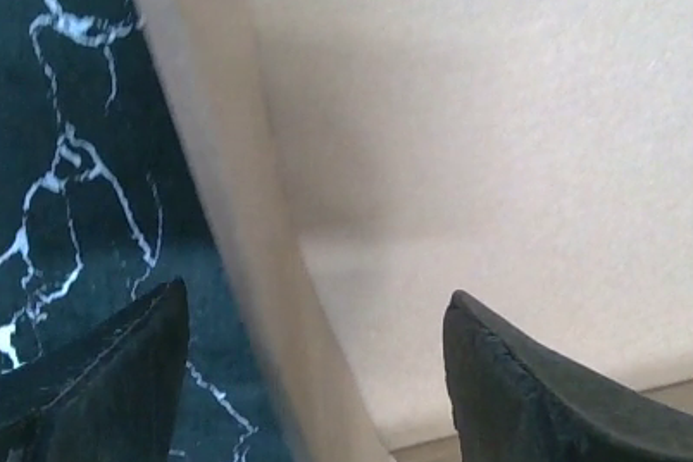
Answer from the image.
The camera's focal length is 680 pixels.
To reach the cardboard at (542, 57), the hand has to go right.
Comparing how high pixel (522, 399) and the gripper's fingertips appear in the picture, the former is lower.
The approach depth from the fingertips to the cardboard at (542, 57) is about 4.6 centimeters.
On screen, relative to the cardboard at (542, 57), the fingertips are lower.
